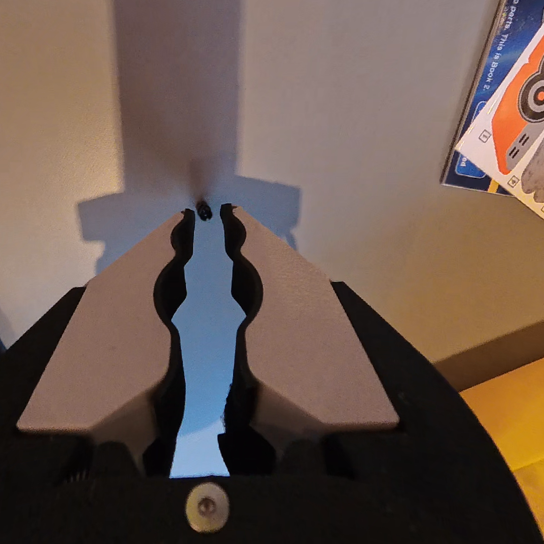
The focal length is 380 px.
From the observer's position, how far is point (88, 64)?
12.9cm

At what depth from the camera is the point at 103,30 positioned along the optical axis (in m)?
0.126

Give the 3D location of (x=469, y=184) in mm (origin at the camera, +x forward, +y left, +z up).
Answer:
(191, -89, 42)

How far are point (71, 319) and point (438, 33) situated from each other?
0.586ft

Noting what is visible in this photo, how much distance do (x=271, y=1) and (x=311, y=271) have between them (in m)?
0.111

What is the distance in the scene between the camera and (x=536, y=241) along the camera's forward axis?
0.215m

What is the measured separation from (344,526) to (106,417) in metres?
0.040

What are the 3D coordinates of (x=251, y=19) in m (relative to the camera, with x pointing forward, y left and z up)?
(0.140, 0.009, 0.099)

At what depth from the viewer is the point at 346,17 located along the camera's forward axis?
5.90 inches

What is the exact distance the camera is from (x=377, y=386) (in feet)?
0.250

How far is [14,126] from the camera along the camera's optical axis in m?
0.128

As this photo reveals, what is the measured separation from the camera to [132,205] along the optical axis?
0.152 m

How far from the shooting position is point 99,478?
0.173 ft

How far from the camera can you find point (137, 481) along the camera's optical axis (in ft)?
0.173

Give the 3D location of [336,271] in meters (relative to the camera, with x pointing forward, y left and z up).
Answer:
(0.191, -0.029, 0.002)
